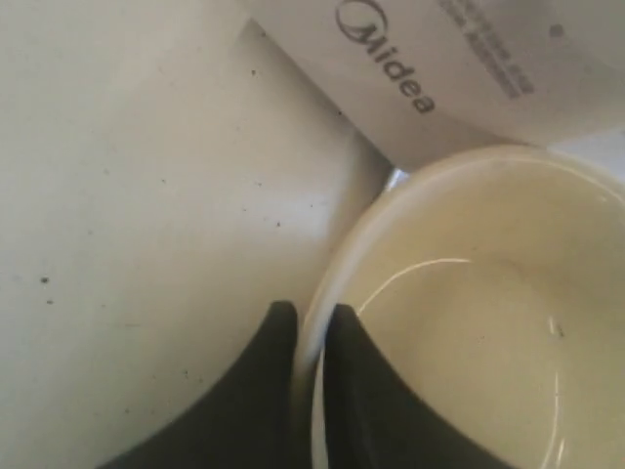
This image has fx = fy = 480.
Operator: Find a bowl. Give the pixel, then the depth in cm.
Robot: (469,323), 16.3 cm
